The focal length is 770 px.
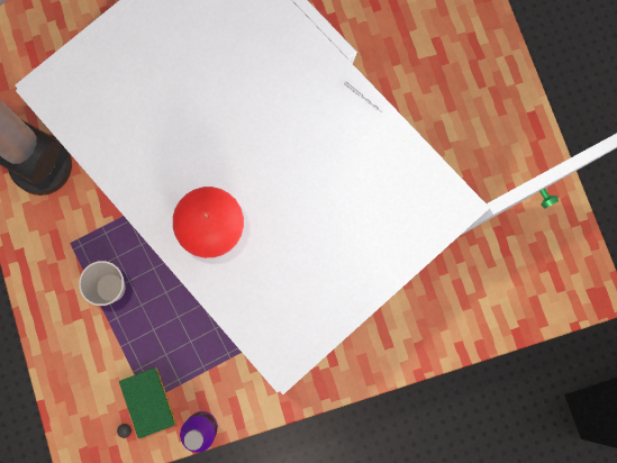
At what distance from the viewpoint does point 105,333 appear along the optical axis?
1463mm

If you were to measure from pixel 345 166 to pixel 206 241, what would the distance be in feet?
0.647

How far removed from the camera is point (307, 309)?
87.4 cm

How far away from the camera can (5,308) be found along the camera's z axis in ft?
7.594

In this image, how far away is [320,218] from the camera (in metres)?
0.892

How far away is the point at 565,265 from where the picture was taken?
61.19 inches

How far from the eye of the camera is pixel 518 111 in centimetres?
159.8

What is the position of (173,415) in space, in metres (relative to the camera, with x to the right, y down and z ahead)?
(-0.256, 0.349, 1.446)

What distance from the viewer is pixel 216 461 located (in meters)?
2.294

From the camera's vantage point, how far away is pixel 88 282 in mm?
1421

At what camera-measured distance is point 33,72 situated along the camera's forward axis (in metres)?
0.893

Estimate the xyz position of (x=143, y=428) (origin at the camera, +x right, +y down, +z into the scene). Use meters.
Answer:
(-0.307, 0.367, 1.412)

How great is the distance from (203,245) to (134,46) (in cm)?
27.3

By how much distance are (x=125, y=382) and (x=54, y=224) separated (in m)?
0.345

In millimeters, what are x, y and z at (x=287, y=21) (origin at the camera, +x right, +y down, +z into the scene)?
(-26, -253, 927)

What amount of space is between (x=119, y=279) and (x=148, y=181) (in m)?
0.640
